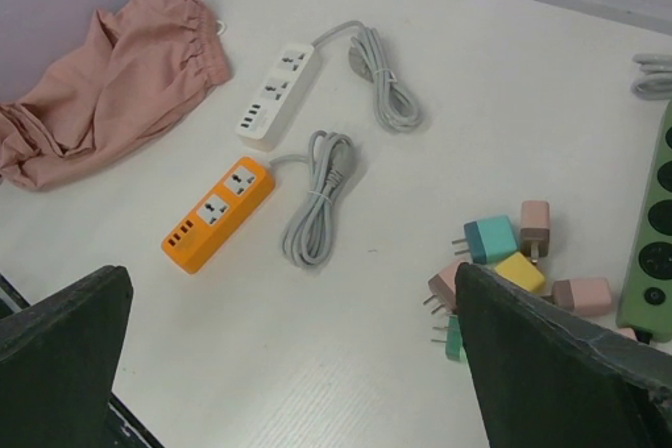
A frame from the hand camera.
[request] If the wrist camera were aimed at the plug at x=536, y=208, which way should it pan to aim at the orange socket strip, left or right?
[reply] left
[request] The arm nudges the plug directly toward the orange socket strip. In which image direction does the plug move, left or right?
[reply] left
